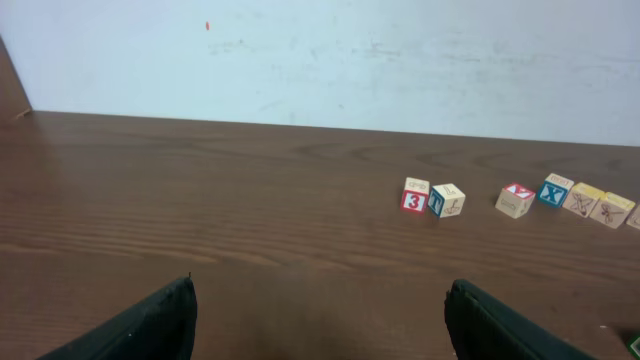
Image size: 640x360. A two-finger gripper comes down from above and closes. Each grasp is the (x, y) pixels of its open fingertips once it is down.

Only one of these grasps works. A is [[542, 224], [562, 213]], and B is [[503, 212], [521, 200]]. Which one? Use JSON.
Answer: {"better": "B", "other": "misses"}

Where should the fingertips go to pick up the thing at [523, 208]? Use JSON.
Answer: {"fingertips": [[482, 194], [540, 223]]}

